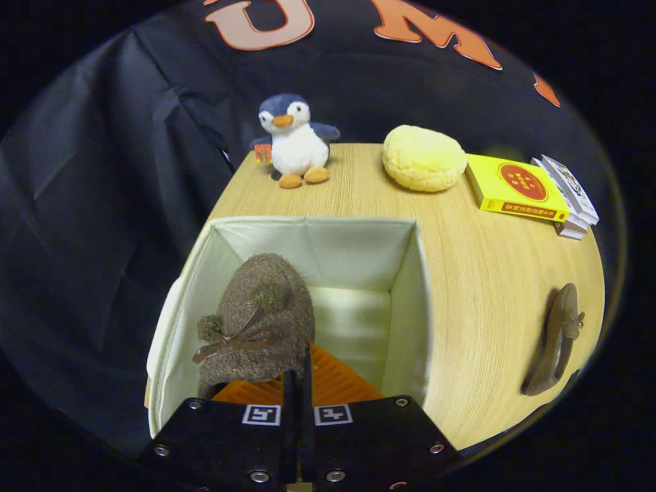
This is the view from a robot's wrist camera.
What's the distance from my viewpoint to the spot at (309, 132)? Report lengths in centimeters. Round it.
40
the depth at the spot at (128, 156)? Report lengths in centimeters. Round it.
45
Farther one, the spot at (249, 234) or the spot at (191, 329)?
spot at (249, 234)
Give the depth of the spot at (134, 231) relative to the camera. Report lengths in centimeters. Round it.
50
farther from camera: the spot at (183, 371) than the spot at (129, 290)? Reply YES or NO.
NO
